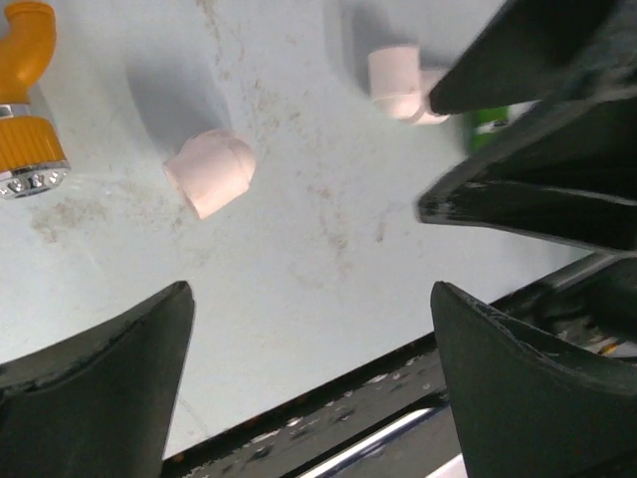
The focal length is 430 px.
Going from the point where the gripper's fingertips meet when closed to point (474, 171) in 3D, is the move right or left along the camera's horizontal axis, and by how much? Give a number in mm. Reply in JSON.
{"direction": "right", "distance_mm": 59}

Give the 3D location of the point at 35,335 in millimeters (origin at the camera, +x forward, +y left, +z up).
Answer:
(228, 153, -52)

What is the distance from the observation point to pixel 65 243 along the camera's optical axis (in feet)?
0.752

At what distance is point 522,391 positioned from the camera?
8.3 cm

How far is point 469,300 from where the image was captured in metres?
0.121

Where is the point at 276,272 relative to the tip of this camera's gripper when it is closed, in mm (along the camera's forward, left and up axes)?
(143, 26, -5)

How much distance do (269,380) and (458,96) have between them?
0.220m

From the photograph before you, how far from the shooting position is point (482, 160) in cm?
15.2

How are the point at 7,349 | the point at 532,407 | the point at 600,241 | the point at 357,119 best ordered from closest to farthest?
the point at 532,407 < the point at 600,241 < the point at 7,349 < the point at 357,119

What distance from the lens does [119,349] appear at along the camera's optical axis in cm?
9.3

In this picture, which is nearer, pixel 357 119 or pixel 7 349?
pixel 7 349

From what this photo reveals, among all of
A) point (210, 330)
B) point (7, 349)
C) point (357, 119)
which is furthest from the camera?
point (357, 119)

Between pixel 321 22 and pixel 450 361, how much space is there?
0.240 m

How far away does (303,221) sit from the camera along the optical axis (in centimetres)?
29.6

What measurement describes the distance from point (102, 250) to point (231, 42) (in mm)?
144

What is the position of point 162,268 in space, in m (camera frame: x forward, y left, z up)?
(0.256, 0.093, -0.018)

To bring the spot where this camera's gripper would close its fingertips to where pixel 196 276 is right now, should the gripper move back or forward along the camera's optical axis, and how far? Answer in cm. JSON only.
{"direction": "forward", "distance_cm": 11.7}

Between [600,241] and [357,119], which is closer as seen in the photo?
[600,241]

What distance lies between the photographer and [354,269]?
0.323 m

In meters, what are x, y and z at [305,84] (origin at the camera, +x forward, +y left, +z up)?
(0.282, 0.009, 0.102)

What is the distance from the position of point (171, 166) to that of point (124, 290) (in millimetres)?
89

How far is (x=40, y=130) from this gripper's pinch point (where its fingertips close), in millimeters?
146

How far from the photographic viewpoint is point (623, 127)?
127 millimetres

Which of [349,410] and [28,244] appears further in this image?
[349,410]

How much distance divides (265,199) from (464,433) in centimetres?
19.7

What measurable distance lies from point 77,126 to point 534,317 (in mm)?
425

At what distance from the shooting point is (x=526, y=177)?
149 mm
